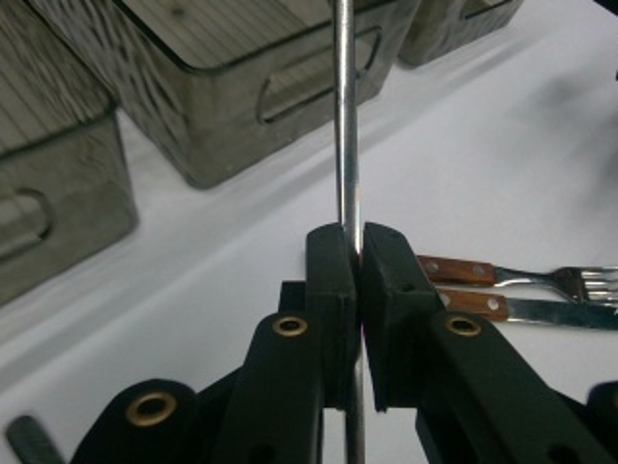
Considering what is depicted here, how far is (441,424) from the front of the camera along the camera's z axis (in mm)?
68

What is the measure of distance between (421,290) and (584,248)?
0.775 feet

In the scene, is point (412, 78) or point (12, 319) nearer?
point (12, 319)

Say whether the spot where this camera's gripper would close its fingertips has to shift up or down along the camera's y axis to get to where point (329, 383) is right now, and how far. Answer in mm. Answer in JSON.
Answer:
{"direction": "down", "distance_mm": 22}

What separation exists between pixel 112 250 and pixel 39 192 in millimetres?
60

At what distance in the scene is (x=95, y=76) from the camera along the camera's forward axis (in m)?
0.141

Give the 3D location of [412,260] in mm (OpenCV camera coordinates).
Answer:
(22, 6, 88)

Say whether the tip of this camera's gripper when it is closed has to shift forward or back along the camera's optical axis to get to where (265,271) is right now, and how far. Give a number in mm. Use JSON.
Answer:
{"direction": "forward", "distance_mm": 92}

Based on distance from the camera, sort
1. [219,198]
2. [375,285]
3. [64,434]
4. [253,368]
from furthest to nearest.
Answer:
[219,198], [64,434], [375,285], [253,368]

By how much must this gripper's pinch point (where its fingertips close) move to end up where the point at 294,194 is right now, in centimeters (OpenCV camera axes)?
(-1.9, -2.8, 11.8)

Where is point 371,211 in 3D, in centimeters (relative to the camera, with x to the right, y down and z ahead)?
(3.6, -1.1, 23.7)

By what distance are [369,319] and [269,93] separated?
0.137 m

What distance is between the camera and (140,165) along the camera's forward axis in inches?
8.62

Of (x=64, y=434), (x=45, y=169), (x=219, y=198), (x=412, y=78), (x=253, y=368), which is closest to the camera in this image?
(x=253, y=368)

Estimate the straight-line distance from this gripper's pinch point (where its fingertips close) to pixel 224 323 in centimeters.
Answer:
9.6

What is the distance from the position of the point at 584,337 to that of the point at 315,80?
200 millimetres

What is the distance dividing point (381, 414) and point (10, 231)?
0.596 ft

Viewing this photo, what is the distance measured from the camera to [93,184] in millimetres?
154

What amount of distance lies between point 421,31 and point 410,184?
0.113 m

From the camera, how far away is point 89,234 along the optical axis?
177mm

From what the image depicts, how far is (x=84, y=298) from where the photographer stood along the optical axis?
0.594 ft

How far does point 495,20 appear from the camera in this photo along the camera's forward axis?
0.340 metres

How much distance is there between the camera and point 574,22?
1.301 feet

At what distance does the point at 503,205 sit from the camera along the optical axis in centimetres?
26.1

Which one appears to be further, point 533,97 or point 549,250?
point 533,97

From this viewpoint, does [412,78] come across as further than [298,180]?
Yes

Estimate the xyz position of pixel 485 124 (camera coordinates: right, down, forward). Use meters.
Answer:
(0.126, -0.077, 0.297)
